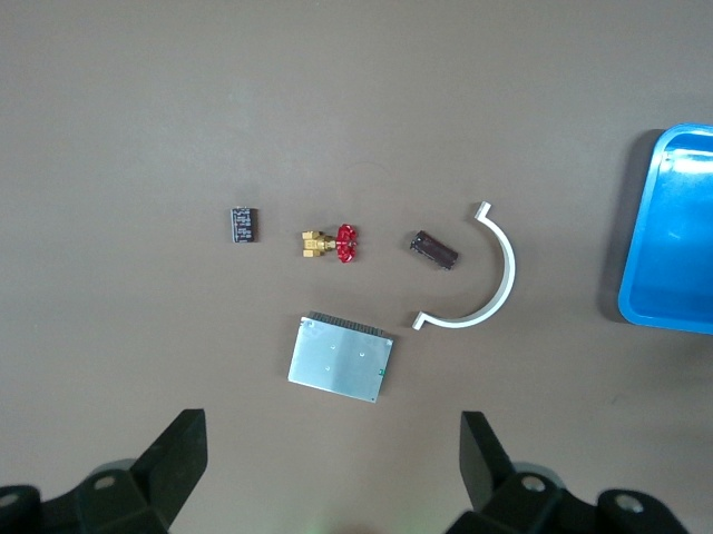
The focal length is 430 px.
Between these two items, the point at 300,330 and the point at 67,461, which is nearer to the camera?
the point at 300,330

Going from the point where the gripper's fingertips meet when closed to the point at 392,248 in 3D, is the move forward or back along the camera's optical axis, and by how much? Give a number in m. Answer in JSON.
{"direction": "forward", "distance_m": 0.446}

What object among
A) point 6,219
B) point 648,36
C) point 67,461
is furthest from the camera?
point 67,461

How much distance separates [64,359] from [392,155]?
591 mm

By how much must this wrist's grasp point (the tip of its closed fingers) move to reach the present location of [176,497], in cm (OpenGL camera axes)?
(-4.5, -0.6, 3.5)

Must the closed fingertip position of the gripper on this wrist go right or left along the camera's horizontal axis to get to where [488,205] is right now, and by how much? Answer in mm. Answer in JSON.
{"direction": "right", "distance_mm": 180}

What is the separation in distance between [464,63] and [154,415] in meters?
0.689

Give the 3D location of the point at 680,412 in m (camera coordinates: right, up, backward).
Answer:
(0.472, -0.208, -0.631)

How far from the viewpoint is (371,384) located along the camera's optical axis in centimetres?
60.8

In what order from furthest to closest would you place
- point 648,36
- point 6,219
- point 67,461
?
1. point 67,461
2. point 6,219
3. point 648,36

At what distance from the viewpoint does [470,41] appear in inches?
21.87

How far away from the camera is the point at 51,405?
682mm

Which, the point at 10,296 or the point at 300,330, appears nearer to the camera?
the point at 300,330

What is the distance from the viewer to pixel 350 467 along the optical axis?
0.675 meters

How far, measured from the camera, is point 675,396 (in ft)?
2.059

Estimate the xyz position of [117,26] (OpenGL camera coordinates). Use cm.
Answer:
(-32.5, 33.0, -57.4)

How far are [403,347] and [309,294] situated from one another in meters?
0.159

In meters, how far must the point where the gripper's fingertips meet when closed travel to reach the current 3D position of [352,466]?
0.566

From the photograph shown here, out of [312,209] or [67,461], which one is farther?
[67,461]

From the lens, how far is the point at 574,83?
55.9 cm

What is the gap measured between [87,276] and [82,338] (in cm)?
10.0

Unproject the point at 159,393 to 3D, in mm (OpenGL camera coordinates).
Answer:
(-312, -190, -669)

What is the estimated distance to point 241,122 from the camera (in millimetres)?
589

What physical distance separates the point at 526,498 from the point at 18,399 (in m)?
0.839

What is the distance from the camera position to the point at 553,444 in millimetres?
651

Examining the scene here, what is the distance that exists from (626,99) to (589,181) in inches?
4.42

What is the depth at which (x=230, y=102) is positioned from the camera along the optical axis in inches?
23.01
